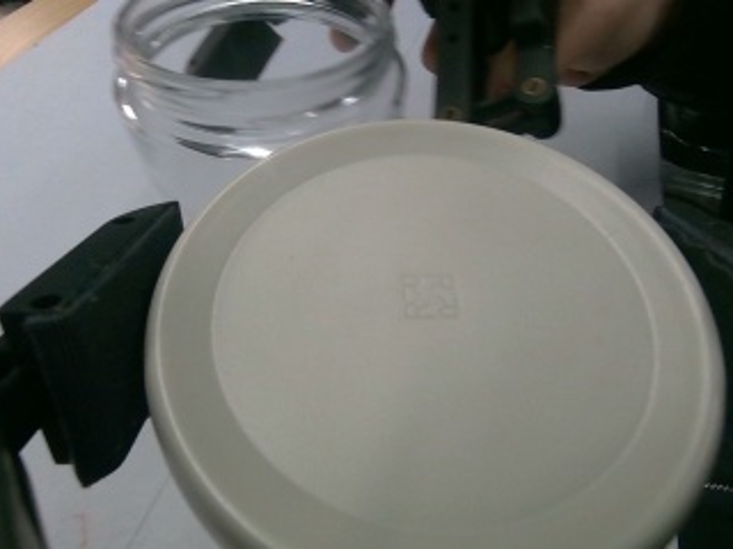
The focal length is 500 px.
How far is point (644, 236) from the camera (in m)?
0.08
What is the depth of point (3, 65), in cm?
42.7
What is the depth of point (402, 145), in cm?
9.0
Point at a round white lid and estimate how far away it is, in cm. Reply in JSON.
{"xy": [436, 344], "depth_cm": 7.1}
